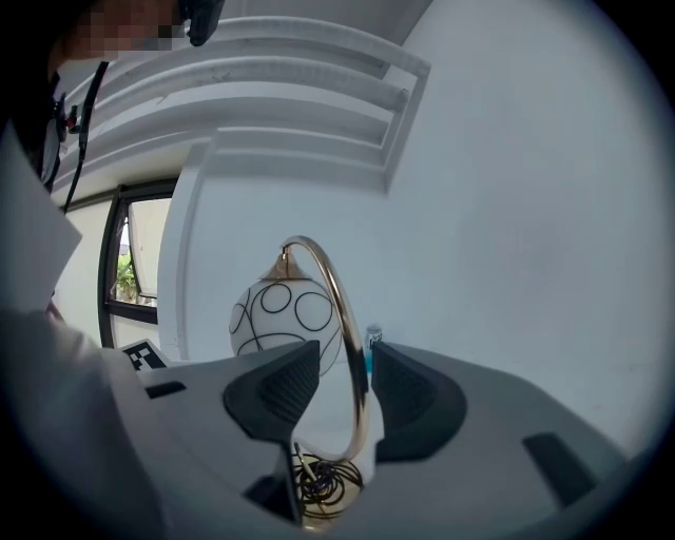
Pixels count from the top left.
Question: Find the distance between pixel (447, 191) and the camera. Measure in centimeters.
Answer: Its depth is about 42.0 cm.

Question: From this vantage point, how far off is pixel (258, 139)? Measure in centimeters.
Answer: Estimated at 63.6 cm.

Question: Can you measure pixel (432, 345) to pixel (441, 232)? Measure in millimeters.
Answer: 377 mm or so.

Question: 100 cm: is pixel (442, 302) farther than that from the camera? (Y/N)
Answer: N

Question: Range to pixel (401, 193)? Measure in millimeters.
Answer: Looks like 659 mm.

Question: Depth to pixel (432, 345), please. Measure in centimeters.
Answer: Somewhere near 46.4 cm.

